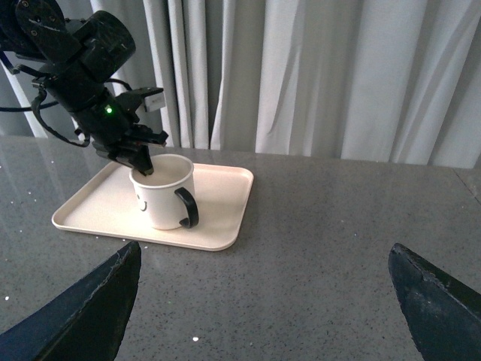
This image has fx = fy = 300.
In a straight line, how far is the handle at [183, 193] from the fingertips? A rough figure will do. 0.33 meters
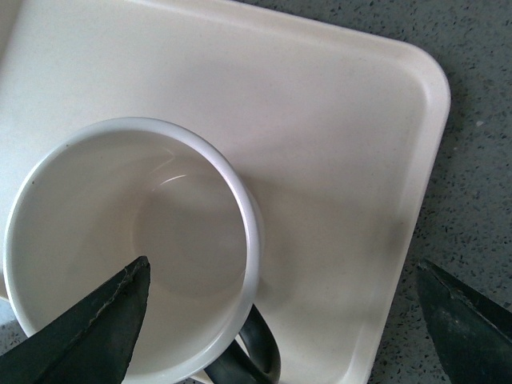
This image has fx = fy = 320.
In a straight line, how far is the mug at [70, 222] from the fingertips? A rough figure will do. 0.10 meters
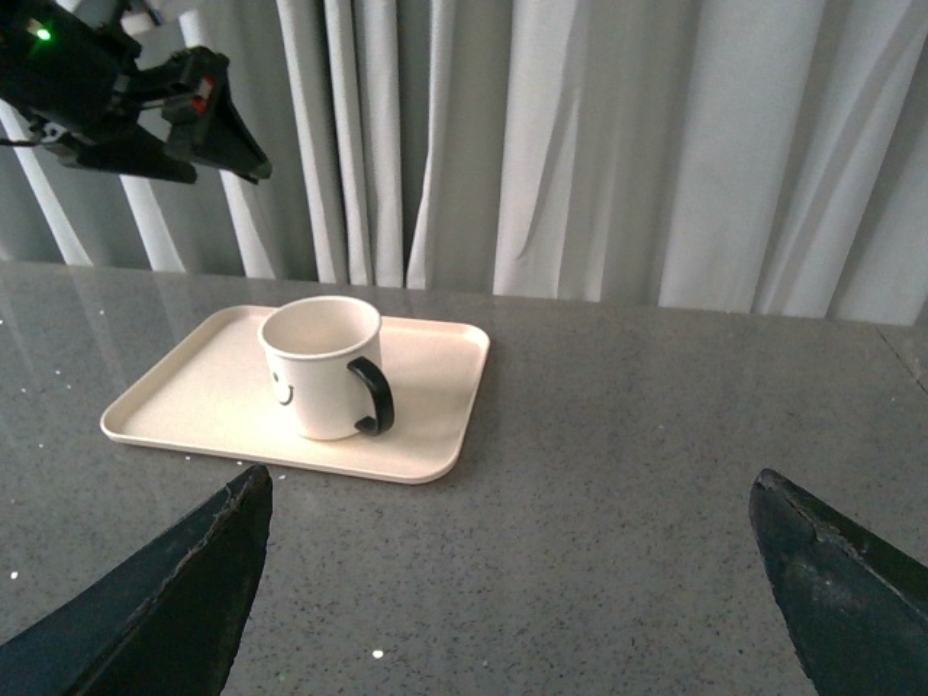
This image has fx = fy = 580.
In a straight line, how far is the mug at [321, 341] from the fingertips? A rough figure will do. 0.42 meters
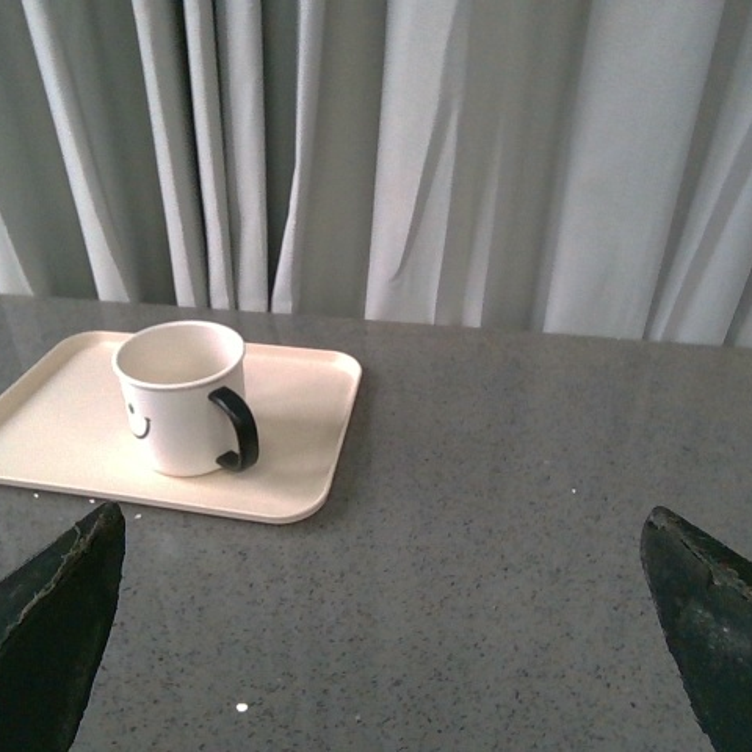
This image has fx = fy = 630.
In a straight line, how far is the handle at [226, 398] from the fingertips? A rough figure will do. 0.33 meters
